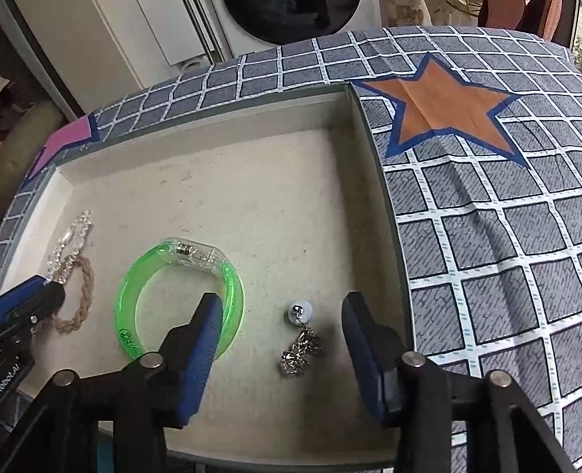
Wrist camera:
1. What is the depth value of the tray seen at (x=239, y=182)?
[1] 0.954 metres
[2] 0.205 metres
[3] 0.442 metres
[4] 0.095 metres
2
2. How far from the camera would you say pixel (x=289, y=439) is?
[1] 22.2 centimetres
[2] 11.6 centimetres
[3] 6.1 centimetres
2
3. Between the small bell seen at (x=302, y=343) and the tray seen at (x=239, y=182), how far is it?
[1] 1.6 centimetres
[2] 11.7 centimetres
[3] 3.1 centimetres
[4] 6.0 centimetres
2
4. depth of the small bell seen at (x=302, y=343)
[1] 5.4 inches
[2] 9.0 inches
1
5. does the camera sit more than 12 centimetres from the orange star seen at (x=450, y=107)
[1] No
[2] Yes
2
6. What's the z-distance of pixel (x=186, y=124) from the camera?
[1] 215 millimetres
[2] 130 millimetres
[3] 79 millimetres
1
